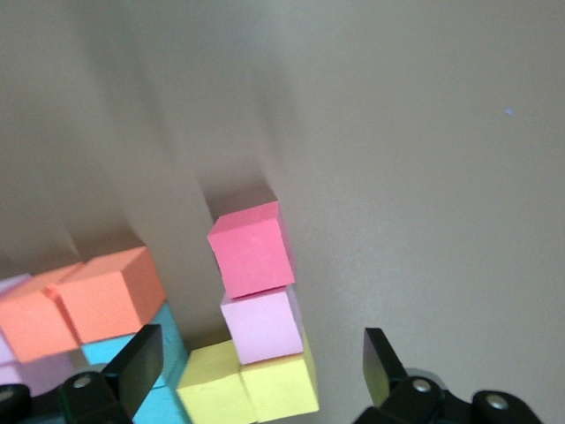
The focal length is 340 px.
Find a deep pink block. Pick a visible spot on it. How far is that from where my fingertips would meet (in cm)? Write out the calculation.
Where the fingertips would meet: at (263, 345), depth ≈ 16.4 cm
Deep pink block: at (250, 243), depth ≈ 27.9 cm
Forward = object depth - fingertip depth = 27.9 - 16.4 = 11.5 cm
Right of the fingertips ≈ -1.8 cm
Down from the fingertips ≈ -4.0 cm
Distance = √(forward² + right² + down²) = √(11.5² + (-1.8)² + (-4.0)²) = 12.3 cm
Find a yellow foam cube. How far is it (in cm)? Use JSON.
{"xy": [210, 389], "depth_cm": 31.6}
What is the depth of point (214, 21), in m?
0.290
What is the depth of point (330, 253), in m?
0.345
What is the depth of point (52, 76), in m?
0.302
